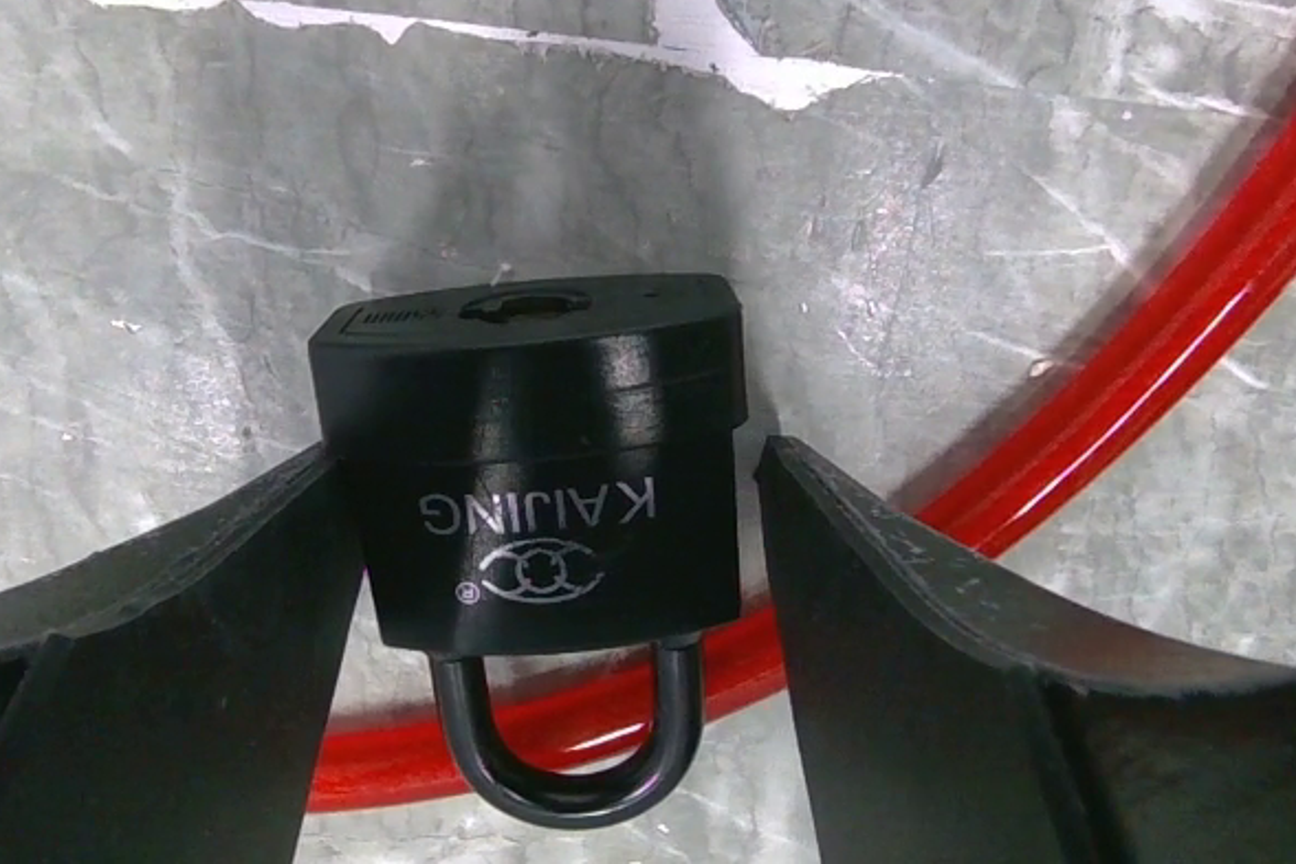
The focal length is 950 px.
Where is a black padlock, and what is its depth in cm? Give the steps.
Pixel: (531, 401)
Edge pixels: (368, 568), (735, 541)
Apparent size = √((735 - 368)² + (568 - 541)²) = 368 px
True size ≈ 4.9 cm
Depth = focal length × true size / apparent size = 950 × 4.9 / 368 = 12.6 cm
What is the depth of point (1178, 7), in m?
0.132
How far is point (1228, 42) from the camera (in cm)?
13.3
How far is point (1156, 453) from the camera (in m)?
0.154
